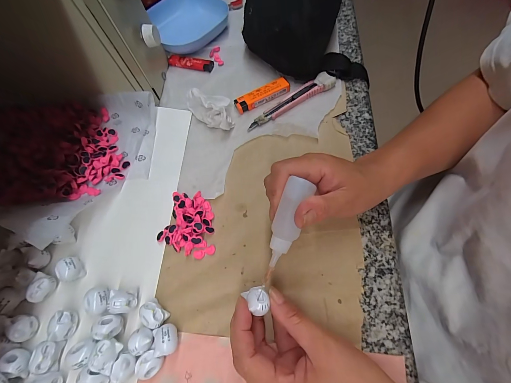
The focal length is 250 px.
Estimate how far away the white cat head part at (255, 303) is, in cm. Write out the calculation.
Opposite edges: (251, 288), (265, 315)
Real span parallel to the image plane: about 2.6 cm
Span in the image = sqrt((265 - 251)^2 + (315 - 288)^2) = 30 px
Distance = focal length * real span / span in the image = 250 * 2.6 / 30 = 21.7 cm
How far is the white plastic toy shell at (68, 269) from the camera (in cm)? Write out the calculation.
Opposite edges: (54, 270), (86, 270)
Real span parallel to the image plane: about 3.3 cm
Span in the image = 86 - 54 = 32 px
Distance = focal length * real span / span in the image = 250 * 3.3 / 32 = 25.8 cm
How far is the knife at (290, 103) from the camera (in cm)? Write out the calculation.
Opposite edges: (247, 129), (334, 77)
Real span parallel to the image plane: about 13.9 cm
Span in the image = sqrt((334 - 247)^2 + (129 - 77)^2) = 101 px
Distance = focal length * real span / span in the image = 250 * 13.9 / 101 = 34.4 cm
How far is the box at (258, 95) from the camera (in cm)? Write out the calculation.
Opposite edges: (235, 107), (288, 82)
Real span parallel to the image plane: about 8.3 cm
Span in the image = sqrt((288 - 235)^2 + (107 - 82)^2) = 59 px
Distance = focal length * real span / span in the image = 250 * 8.3 / 59 = 35.2 cm
